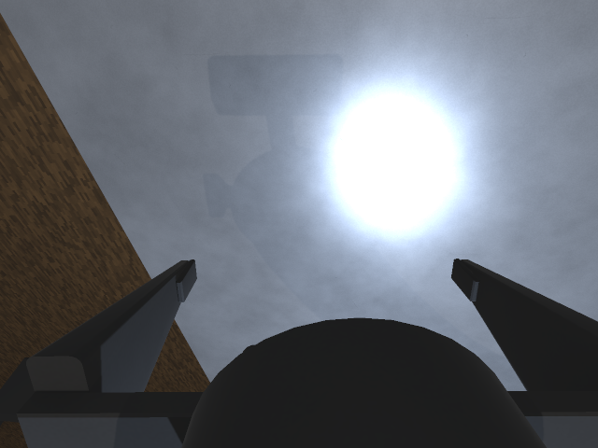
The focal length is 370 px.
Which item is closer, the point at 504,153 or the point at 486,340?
the point at 504,153

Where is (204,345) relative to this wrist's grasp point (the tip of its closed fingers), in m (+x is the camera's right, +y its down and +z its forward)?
(-0.126, 0.133, 0.310)

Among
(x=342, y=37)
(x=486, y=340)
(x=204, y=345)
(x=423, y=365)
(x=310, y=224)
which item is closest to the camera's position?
(x=423, y=365)

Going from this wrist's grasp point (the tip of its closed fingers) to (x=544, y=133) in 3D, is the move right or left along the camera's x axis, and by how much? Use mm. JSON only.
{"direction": "right", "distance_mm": 146}

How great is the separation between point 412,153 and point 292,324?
0.231m

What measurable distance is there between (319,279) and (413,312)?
0.100 meters

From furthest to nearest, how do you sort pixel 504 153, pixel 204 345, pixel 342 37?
pixel 204 345
pixel 504 153
pixel 342 37

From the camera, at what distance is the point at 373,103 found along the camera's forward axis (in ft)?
0.771

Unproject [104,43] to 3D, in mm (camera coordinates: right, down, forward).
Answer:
(-124, -115, 233)

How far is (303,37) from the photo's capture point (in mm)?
216

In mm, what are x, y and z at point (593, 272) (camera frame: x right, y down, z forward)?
(241, 39, 299)

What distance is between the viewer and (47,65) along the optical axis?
0.247 m

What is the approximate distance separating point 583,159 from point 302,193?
0.191 metres

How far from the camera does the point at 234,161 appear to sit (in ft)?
0.907

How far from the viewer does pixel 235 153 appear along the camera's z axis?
0.272 meters

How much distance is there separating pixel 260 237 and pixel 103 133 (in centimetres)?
14.6

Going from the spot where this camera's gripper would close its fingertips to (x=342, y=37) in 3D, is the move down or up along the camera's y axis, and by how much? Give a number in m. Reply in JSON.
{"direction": "up", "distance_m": 0.126}

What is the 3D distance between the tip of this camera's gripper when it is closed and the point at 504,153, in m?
0.177

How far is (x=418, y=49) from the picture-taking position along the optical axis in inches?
8.34

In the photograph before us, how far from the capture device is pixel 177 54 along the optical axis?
231 mm

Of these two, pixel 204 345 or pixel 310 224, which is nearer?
pixel 310 224

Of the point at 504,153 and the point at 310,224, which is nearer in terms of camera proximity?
the point at 504,153

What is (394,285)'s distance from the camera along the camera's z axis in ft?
1.113

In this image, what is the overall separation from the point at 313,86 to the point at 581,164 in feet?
0.607

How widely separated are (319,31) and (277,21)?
0.025 metres

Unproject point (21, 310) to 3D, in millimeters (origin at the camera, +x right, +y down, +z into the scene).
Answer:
(-1371, 426, 1807)

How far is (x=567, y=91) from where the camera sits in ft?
0.709
